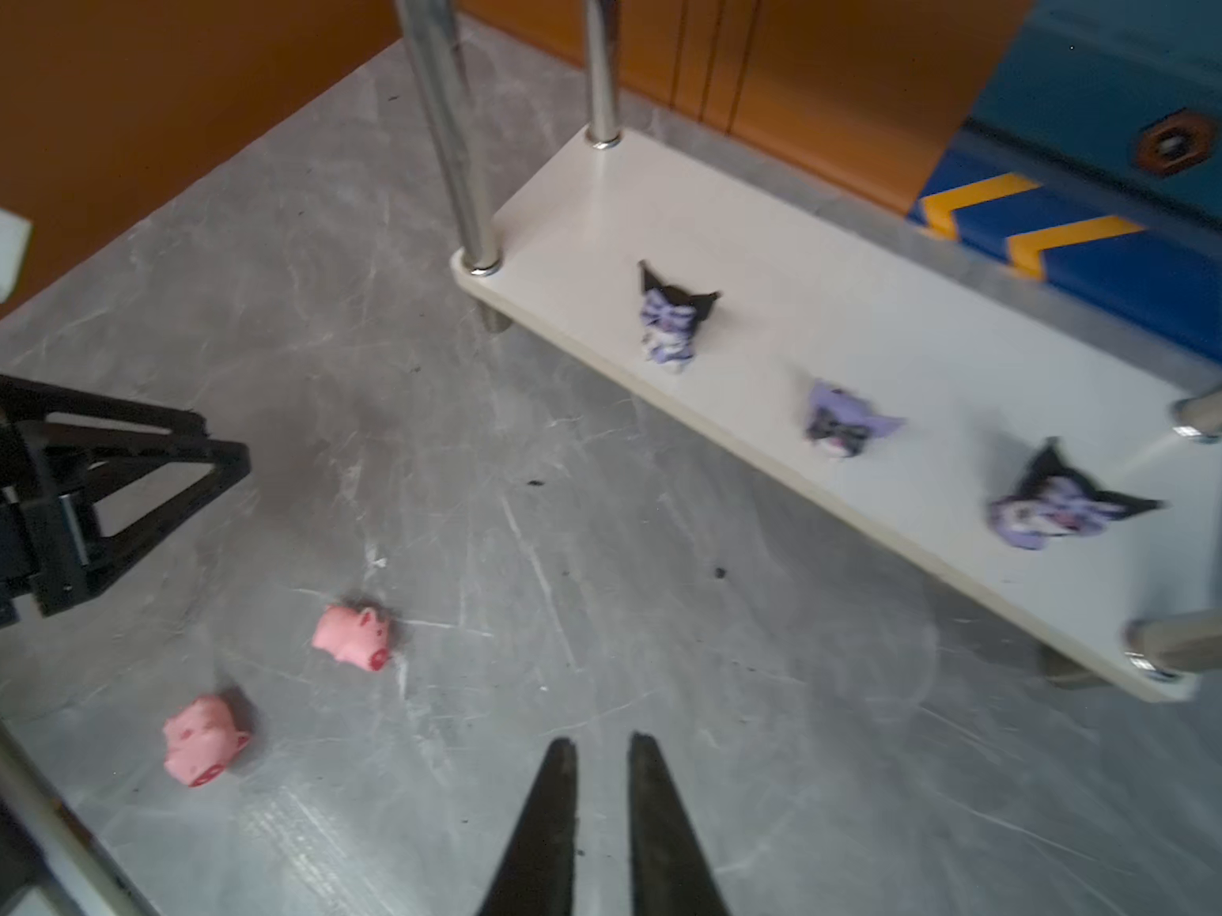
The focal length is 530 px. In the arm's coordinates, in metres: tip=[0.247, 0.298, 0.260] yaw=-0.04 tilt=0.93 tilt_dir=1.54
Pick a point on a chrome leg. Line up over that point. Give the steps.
Chrome leg: at (431, 34)
Where the gripper would land: (598, 750)
Error right in the image ~ -0.080 m
Error up in the image ~ 0.293 m
Image right, in the arm's axes = (cos(yaw), sin(yaw)) = (cos(-0.04), sin(-0.04)) = (0.999, -0.040)
Image up, in the arm's axes = (-sin(yaw), cos(yaw)) = (0.040, 0.999)
Move = error right * image right + error up * image up = -0.080 * (0.999, -0.040) + 0.293 * (0.040, 0.999) = (-0.068, 0.296) m
Goal = tip + move = (0.247, 0.298) + (-0.068, 0.296) = (0.179, 0.594) m
Length of the move = sqrt((-0.068)**2 + 0.296**2) = 0.304 m
Lined up before moving (within 0.02 m)? 0.304 >= 0.02, so no
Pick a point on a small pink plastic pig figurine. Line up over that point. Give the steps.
Small pink plastic pig figurine: at (204, 739)
Where the gripper would land: (598, 750)
Error right in the image ~ -0.215 m
Error up in the image ~ 0.005 m
Image right, in the arm's axes = (cos(yaw), sin(yaw)) = (cos(-0.04), sin(-0.04)) = (0.999, -0.040)
Image up, in the arm's axes = (-sin(yaw), cos(yaw)) = (0.040, 0.999)
Move = error right * image right + error up * image up = -0.215 * (0.999, -0.040) + 0.005 * (0.040, 0.999) = (-0.215, 0.014) m
Goal = tip + move = (0.247, 0.298) + (-0.215, 0.014) = (0.032, 0.312) m
Length of the move = sqrt((-0.215)**2 + 0.014**2) = 0.215 m
Lined up before moving (within 0.02 m)? 0.215 >= 0.02, so no
